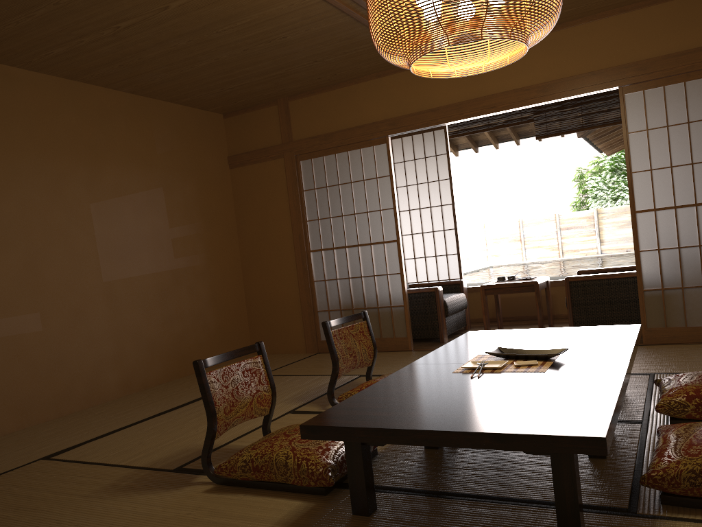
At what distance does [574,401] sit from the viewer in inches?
79.6

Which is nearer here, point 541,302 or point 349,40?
point 349,40

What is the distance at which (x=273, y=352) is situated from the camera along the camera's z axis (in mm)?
6207

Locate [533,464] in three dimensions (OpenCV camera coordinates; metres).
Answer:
(0.74, 0.76, 2.46)

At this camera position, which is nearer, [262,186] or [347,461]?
[347,461]

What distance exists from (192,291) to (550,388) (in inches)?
161

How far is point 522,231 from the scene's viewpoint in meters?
12.6

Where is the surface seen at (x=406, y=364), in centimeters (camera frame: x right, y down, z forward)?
(45, 71, 488)

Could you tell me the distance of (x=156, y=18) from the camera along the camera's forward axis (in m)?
3.73

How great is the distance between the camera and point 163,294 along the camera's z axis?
5332mm

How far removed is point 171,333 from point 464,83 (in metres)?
3.31

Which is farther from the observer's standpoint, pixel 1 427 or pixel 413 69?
pixel 1 427

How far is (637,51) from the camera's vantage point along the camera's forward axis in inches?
175

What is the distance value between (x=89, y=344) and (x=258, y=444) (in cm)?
257

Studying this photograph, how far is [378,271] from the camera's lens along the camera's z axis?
9171 millimetres

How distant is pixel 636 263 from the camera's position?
457 cm

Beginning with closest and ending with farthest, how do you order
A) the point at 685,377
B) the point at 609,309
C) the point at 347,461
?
the point at 347,461, the point at 685,377, the point at 609,309

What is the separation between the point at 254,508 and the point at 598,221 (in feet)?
36.2

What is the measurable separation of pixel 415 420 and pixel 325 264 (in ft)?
25.1

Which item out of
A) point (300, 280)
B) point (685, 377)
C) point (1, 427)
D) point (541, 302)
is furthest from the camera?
point (300, 280)

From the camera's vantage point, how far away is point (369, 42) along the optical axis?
15.1ft

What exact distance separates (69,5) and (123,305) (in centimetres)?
234

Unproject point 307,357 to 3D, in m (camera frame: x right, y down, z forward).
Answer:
(-0.41, 0.77, 5.78)
